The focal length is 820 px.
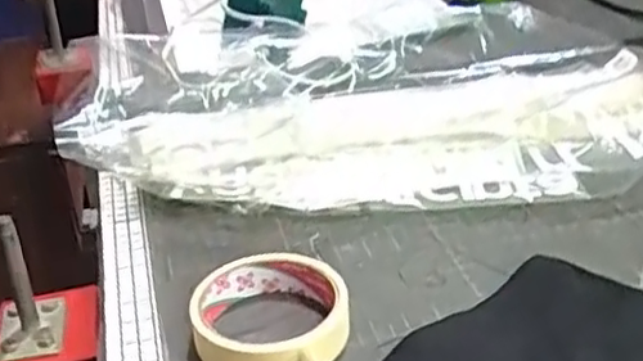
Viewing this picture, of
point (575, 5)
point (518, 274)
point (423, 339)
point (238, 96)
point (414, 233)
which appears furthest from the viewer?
point (575, 5)

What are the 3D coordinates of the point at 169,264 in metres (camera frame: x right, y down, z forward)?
(-0.104, 0.057, 0.555)

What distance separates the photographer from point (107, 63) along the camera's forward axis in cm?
72.0

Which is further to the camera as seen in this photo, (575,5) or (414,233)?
(575,5)

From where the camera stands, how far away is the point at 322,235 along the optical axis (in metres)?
0.561

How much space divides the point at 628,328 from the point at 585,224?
0.412ft

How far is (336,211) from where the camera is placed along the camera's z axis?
0.583 m

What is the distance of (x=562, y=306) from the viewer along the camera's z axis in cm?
46.0

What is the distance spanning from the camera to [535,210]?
1.880 ft

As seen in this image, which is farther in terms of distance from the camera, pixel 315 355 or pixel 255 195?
pixel 255 195

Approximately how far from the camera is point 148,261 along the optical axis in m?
0.549

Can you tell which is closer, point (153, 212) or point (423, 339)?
point (423, 339)

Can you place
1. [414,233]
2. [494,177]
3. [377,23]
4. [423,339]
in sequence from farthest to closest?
[377,23], [494,177], [414,233], [423,339]

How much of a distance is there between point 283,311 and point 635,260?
0.727 ft

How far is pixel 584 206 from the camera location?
1.891 ft

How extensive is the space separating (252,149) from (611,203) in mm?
261

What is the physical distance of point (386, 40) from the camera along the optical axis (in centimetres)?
79.1

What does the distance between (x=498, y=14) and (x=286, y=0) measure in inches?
9.66

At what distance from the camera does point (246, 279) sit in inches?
19.51

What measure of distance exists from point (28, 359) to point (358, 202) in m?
0.246

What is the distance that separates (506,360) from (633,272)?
0.135 m

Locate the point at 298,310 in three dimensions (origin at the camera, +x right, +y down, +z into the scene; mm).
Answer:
(-14, 79, 494)

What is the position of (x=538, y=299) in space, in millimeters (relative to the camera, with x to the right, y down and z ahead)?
(123, 68, 466)
